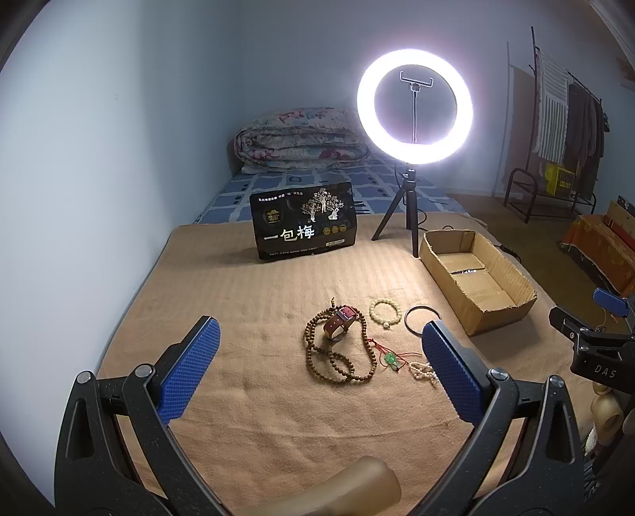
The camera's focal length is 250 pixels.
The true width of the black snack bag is 150 mm.
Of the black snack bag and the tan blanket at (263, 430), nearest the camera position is the tan blanket.
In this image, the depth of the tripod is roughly 528 mm.
